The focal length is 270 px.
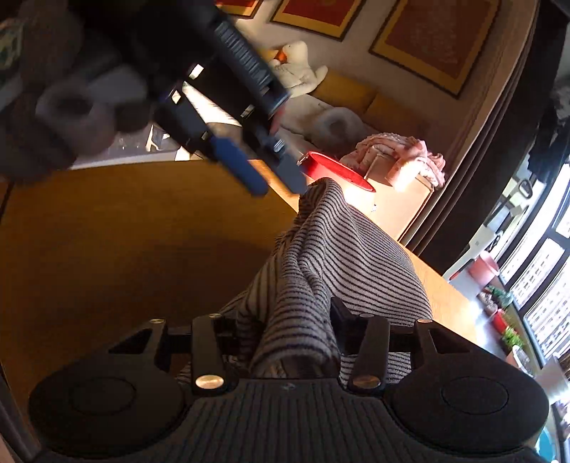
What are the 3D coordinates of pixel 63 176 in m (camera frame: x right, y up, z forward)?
(-0.251, 0.073, 0.212)

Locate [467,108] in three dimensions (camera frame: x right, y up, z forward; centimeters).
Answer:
(114.5, 84.9, 125.2)

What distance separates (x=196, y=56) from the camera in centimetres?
9.9

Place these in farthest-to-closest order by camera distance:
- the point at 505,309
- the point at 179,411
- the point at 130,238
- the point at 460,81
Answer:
the point at 505,309 > the point at 460,81 > the point at 130,238 > the point at 179,411

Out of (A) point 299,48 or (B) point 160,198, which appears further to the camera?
(A) point 299,48

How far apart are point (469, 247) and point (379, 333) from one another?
1830 mm

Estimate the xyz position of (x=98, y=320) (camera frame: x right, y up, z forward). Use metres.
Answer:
(-0.121, -0.050, 0.133)

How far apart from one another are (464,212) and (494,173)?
0.272 meters

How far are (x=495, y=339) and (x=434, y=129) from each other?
179.7 cm

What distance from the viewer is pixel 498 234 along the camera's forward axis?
299.0 cm

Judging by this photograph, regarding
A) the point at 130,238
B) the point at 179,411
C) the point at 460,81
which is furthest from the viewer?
the point at 460,81

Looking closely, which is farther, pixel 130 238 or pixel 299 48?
pixel 299 48

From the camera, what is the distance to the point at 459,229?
119.4cm

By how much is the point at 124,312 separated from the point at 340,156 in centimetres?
142.1

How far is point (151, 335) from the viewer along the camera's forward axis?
0.249ft

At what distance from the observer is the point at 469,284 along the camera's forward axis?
2.483 m

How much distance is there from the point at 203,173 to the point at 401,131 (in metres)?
1.500

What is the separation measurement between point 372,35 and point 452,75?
612 mm

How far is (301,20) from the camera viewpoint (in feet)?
5.074

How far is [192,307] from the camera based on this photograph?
18.1cm

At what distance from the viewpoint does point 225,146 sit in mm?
175

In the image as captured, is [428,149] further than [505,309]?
No

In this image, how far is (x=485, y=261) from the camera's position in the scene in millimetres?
2751
